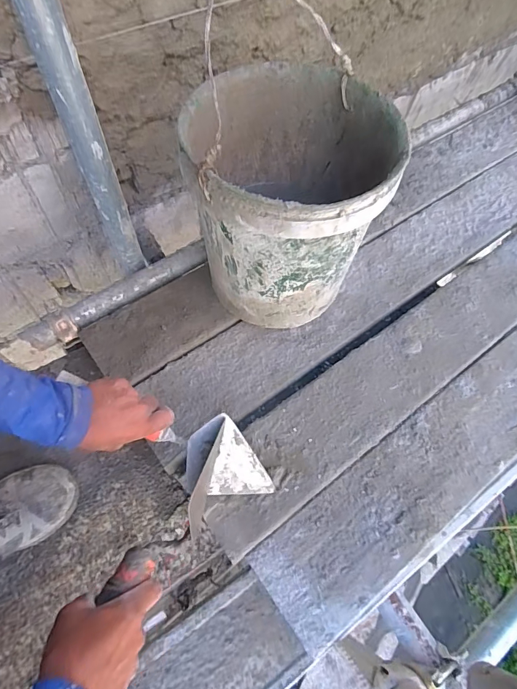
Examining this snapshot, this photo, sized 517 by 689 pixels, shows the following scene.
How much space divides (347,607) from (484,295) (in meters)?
0.623

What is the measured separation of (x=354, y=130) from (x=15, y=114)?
548mm

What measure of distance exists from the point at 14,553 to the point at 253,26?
99.7 cm

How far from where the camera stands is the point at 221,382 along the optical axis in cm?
70.0

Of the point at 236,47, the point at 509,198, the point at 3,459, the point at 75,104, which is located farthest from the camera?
the point at 509,198

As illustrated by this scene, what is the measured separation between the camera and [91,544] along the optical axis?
61.1 cm

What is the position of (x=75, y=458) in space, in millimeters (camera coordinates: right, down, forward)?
(-303, 188, 663)

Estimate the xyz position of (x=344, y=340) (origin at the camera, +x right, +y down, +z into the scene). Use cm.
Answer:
(16.1, -0.8, 75.6)

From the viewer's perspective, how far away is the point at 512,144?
104.3 centimetres

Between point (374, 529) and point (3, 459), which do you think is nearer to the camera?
point (374, 529)

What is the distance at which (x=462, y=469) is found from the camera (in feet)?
2.118

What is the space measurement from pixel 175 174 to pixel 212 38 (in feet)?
0.934

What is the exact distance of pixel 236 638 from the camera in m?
0.567

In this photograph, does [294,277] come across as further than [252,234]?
Yes

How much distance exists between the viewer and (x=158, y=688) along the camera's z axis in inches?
21.02

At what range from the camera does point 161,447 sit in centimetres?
63.7

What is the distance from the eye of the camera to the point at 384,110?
57.1 centimetres

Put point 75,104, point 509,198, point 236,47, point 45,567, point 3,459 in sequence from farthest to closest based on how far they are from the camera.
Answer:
point 509,198 > point 236,47 > point 3,459 > point 45,567 > point 75,104

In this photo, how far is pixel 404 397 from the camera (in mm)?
696

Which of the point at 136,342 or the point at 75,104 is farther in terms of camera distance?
the point at 136,342

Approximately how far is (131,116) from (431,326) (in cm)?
70.0

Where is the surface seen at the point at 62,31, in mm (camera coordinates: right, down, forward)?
(-222, -353, 453)

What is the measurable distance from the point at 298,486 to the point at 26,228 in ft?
2.467
